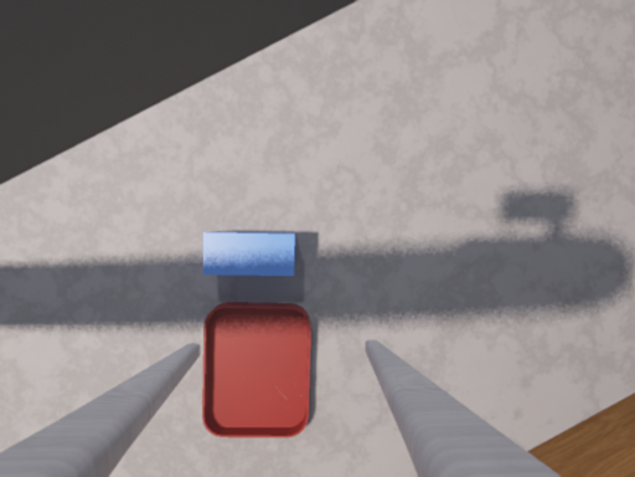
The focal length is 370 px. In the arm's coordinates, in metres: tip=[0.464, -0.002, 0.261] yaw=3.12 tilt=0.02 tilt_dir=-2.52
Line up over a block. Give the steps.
Block: pixel (249, 254)
Going straight down, the gripper lands at: (295, 265)
Offset right in the picture ≈ -0.043 m
Offset up in the picture ≈ 0.019 m
Picture right, in the arm's axes = (cos(yaw), sin(yaw)) = (cos(3.12), sin(3.12)) = (-1.000, 0.022)
Picture up, in the arm's axes = (-sin(yaw), cos(yaw)) = (-0.022, -1.000)
Move = offset right × picture right + offset up × picture up = -0.043 × (-1.000, 0.022) + 0.019 × (-0.022, -1.000) = (0.043, -0.020) m
New position = tip + move = (0.464, -0.002) + (0.043, -0.020) = (0.507, -0.022) m
Length of the move = √(0.043² + (-0.020)²) = 0.047 m
Lined up before moving (within 0.02 m)? 0.047 ≥ 0.02, so no
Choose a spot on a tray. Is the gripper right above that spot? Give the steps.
Tray: pixel (256, 369)
Going straight down, the gripper lands at: (295, 265)
Offset right in the picture ≈ -0.046 m
Offset up in the picture ≈ -0.116 m
Picture right, in the arm's axes = (cos(yaw), sin(yaw)) = (cos(3.12), sin(3.12)) = (-1.000, 0.022)
Picture up, in the arm's axes = (-sin(yaw), cos(yaw)) = (-0.022, -1.000)
Move = offset right × picture right + offset up × picture up = -0.046 × (-1.000, 0.022) + (-0.116) × (-0.022, -1.000) = (0.049, 0.115) m
New position = tip + move = (0.464, -0.002) + (0.049, 0.115) = (0.513, 0.113) m
Length of the move = √(0.049² + 0.115²) = 0.125 m
Lined up (within 0.02 m)? 0.125 ≥ 0.02, so no
